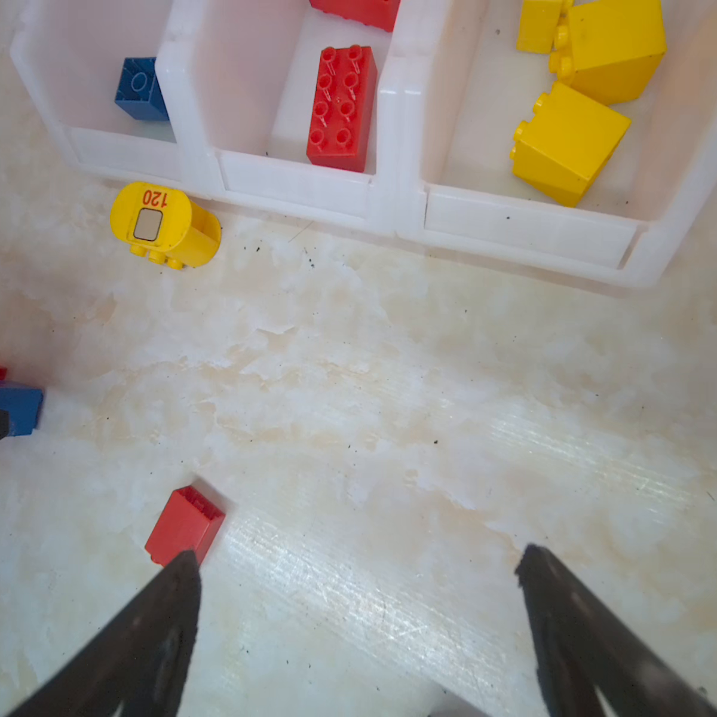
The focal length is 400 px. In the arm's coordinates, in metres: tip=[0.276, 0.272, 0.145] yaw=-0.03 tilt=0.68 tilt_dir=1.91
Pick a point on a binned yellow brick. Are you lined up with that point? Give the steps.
Binned yellow brick: at (572, 135)
Where the gripper would land if lowered straight down: (422, 481)
Gap right in the image: about 0.078 m
Gap up in the image: about 0.153 m
Image right, in the arm's axes = (cos(yaw), sin(yaw)) = (cos(-0.03), sin(-0.03)) = (1.000, -0.030)
Image up, in the arm's axes = (-sin(yaw), cos(yaw)) = (0.030, 1.000)
Move = gap right * image right + gap up * image up = 0.078 * (1.000, -0.030) + 0.153 * (0.030, 1.000) = (0.083, 0.151) m
Goal = tip + move = (0.276, 0.272) + (0.083, 0.151) = (0.359, 0.423) m
Length of the move = sqrt(0.083^2 + 0.151^2) = 0.172 m
Lined up (within 0.02 m)? 0.172 >= 0.02, so no
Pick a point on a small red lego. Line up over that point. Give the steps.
Small red lego: at (189, 521)
Where the gripper would land if lowered straight down: (422, 481)
Gap right in the image: about -0.136 m
Gap up in the image: about -0.025 m
Image right, in the arm's axes = (cos(yaw), sin(yaw)) = (cos(-0.03), sin(-0.03)) = (1.000, -0.030)
Image up, in the arm's axes = (-sin(yaw), cos(yaw)) = (0.030, 1.000)
Move = gap right * image right + gap up * image up = -0.136 * (1.000, -0.030) + (-0.025) * (0.030, 1.000) = (-0.137, -0.021) m
Goal = tip + move = (0.276, 0.272) + (-0.137, -0.021) = (0.139, 0.251) m
Length of the move = sqrt((-0.137)^2 + (-0.021)^2) = 0.139 m
Lined up before moving (within 0.02 m)? 0.139 >= 0.02, so no
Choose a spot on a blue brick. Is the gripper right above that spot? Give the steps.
Blue brick: at (14, 397)
Where the gripper would land if lowered straight down: (422, 481)
Gap right in the image: about -0.276 m
Gap up in the image: about 0.046 m
Image right, in the arm's axes = (cos(yaw), sin(yaw)) = (cos(-0.03), sin(-0.03)) = (1.000, -0.030)
Image up, in the arm's axes = (-sin(yaw), cos(yaw)) = (0.030, 1.000)
Move = gap right * image right + gap up * image up = -0.276 * (1.000, -0.030) + 0.046 * (0.030, 1.000) = (-0.275, 0.054) m
Goal = tip + move = (0.276, 0.272) + (-0.275, 0.054) = (0.001, 0.326) m
Length of the move = sqrt((-0.275)^2 + 0.054^2) = 0.280 m
Lined up (within 0.02 m)? 0.280 >= 0.02, so no
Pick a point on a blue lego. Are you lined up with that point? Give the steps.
Blue lego: at (137, 95)
Where the gripper would land if lowered straight down: (422, 481)
Gap right in the image: about -0.191 m
Gap up in the image: about 0.243 m
Image right, in the arm's axes = (cos(yaw), sin(yaw)) = (cos(-0.03), sin(-0.03)) = (1.000, -0.030)
Image up, in the arm's axes = (-sin(yaw), cos(yaw)) = (0.030, 1.000)
Move = gap right * image right + gap up * image up = -0.191 * (1.000, -0.030) + 0.243 * (0.030, 1.000) = (-0.184, 0.249) m
Goal = tip + move = (0.276, 0.272) + (-0.184, 0.249) = (0.092, 0.521) m
Length of the move = sqrt((-0.184)^2 + 0.249^2) = 0.310 m
Lined up (within 0.02 m)? 0.310 >= 0.02, so no
